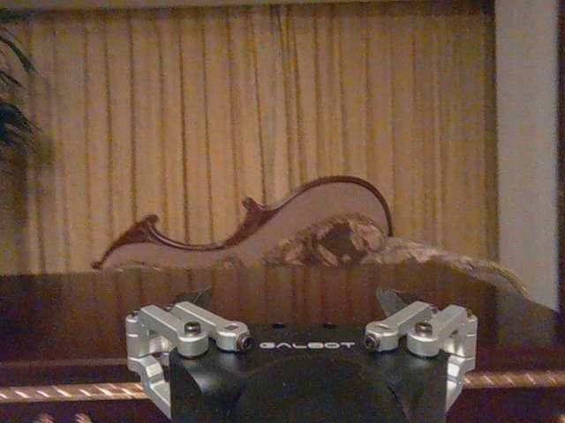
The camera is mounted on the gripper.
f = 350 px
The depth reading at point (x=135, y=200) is 2.5 meters.
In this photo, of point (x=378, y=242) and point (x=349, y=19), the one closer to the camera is point (x=378, y=242).
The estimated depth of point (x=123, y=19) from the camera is 2.4 meters.
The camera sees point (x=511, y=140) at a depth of 2.0 meters.
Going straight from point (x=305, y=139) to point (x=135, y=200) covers 1.3 meters.
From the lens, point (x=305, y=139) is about 2.5 meters away.
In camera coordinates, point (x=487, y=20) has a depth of 2.5 meters.
